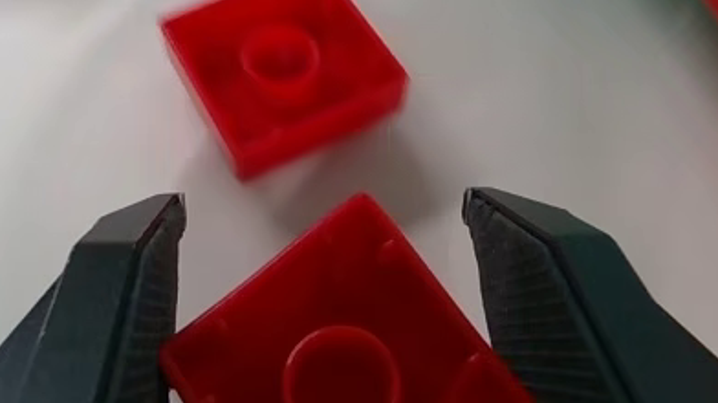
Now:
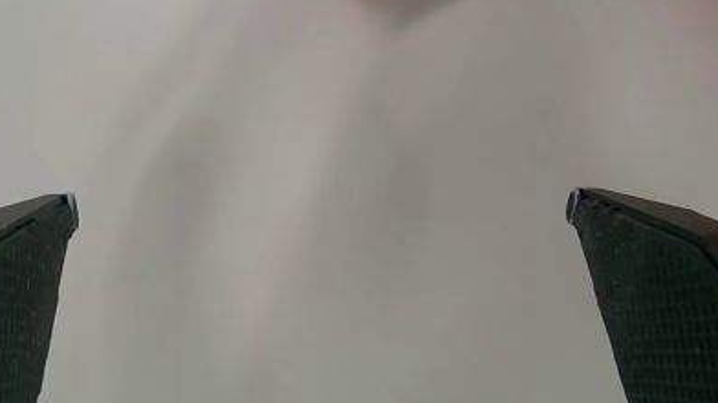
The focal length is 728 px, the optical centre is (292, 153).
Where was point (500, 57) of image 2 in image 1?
hidden
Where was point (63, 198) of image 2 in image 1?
on the gripper
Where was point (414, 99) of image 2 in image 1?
out of view
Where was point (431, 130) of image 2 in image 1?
out of view
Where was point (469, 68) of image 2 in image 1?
hidden
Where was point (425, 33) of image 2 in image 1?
hidden
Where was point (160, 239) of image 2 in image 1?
out of view
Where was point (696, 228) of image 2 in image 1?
on the gripper
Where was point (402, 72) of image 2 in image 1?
hidden
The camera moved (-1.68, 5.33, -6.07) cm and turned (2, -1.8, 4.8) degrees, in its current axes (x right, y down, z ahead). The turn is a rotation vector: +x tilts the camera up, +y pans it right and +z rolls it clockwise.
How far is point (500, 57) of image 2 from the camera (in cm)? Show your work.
Match in image 1: hidden, so can't triangulate
Depth by eye: about 16.8 cm
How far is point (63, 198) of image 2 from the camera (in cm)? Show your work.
Match in image 1: it moves with the camera, so can't triangulate
Depth by eye: about 9.6 cm
